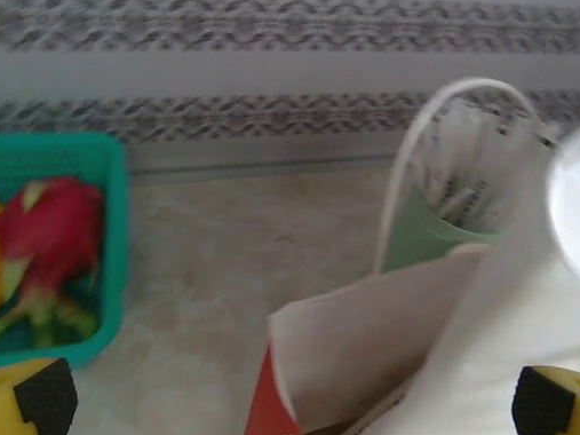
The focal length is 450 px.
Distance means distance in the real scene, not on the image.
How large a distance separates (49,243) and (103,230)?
0.059m

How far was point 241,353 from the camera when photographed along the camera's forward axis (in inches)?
18.50

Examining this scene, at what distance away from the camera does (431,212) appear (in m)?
0.442

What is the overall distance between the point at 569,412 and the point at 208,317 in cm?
44.1

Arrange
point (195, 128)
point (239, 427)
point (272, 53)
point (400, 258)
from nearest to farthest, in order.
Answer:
point (239, 427) < point (400, 258) < point (272, 53) < point (195, 128)

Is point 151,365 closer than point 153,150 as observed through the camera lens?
Yes

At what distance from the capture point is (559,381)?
0.266 feet

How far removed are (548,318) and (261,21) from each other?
1.545 ft

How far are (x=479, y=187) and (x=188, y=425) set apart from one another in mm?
365

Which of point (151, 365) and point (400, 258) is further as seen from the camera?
point (400, 258)

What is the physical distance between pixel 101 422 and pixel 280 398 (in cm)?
27.8

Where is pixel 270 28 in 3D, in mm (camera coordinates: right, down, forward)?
(-23, -222, 527)

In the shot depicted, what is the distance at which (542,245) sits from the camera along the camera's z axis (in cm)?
12.7

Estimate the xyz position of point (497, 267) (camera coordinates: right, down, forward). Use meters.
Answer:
(0.066, 0.016, 0.143)

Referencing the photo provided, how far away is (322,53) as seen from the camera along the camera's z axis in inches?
22.43

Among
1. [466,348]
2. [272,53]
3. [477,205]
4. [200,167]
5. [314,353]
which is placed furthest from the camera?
[200,167]

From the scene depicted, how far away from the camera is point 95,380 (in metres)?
0.430

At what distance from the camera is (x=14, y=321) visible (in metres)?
0.409

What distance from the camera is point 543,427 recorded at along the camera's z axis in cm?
8.5

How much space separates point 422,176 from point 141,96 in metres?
0.349

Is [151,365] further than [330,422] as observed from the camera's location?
Yes

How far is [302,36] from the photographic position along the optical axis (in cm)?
54.5

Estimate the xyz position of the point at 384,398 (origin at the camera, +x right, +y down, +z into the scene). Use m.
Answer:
(0.079, 0.150, 0.371)
